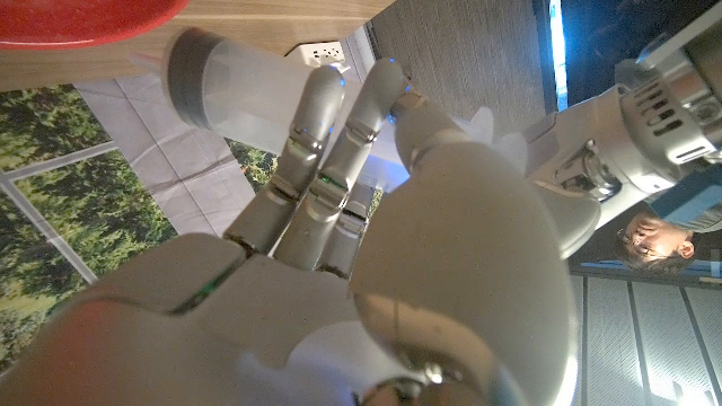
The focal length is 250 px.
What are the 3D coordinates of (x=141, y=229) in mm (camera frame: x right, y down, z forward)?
(-353, 25, 399)

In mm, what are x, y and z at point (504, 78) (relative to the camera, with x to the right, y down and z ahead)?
(805, -712, 1455)

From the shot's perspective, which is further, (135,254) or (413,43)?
(413,43)

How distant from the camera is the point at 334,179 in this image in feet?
0.33

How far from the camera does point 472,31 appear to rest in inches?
56.70

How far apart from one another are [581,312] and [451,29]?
1.69 meters

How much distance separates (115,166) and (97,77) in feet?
0.38

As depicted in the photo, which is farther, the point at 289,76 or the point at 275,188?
the point at 289,76

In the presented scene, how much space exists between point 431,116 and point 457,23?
5.775ft

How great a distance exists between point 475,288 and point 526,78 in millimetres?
1776

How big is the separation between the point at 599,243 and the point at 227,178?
2.04 metres

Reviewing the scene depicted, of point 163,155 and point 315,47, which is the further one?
point 315,47

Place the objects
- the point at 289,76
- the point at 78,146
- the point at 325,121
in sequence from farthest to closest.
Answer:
the point at 78,146
the point at 289,76
the point at 325,121

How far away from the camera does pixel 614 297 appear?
4.692ft

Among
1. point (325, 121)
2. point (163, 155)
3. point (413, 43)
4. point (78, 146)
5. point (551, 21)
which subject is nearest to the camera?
point (325, 121)

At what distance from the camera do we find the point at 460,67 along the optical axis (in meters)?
1.54

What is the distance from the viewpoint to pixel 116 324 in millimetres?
48

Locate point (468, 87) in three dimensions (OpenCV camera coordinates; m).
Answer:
(0.641, -0.712, 1.560)

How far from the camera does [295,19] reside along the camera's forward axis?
43.8cm

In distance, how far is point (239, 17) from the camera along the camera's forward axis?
364 mm

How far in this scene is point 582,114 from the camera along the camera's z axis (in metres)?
0.16

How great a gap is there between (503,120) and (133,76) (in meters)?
1.68

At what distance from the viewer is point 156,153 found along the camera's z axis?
41.5 centimetres
